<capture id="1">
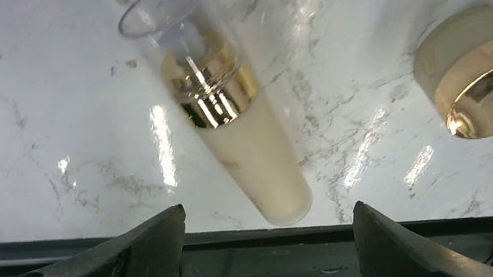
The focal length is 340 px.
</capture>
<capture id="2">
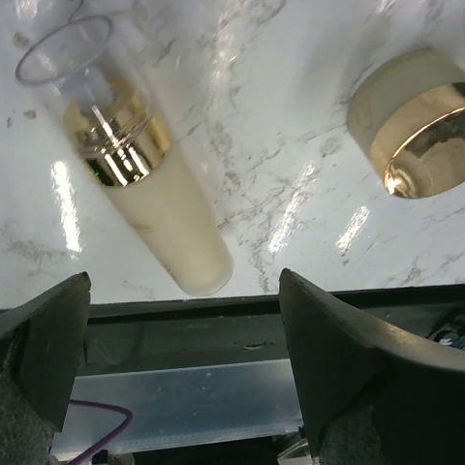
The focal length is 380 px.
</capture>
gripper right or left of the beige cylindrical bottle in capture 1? Left
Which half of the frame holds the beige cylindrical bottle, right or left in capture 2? Right
